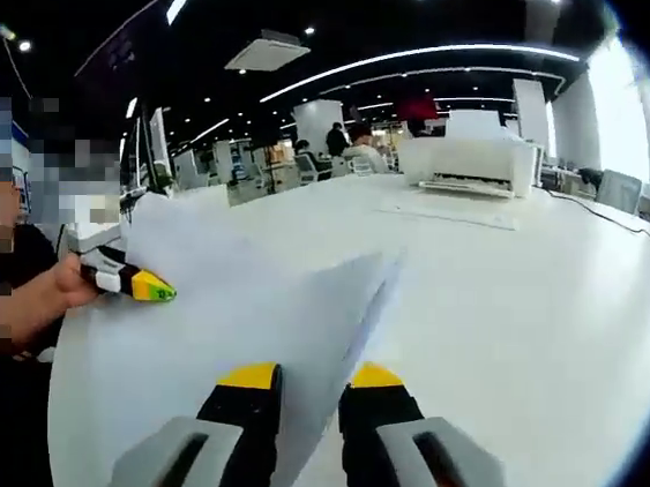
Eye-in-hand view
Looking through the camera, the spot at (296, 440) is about 0.085 metres away.
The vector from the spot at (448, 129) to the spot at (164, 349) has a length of 1.006 metres.
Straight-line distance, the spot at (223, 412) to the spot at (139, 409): 0.100 metres.
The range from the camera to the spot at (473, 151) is 0.536 metres.
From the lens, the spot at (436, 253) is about 0.260 metres away.
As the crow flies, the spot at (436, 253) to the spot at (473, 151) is 0.469 metres.
